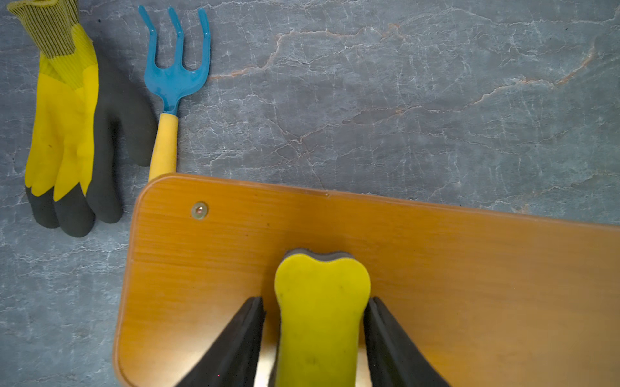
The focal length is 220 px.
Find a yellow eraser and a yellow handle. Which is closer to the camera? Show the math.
Yellow eraser: pixel (321, 291), depth ≈ 8.1 cm
Yellow handle: pixel (164, 151), depth ≈ 23.3 cm
Depths: 8.1 < 23.3
Closer to the camera: yellow eraser
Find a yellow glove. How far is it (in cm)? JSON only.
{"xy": [87, 98], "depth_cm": 22.1}
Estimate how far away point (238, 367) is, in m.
0.07
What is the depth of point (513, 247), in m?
0.11
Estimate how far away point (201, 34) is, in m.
0.26
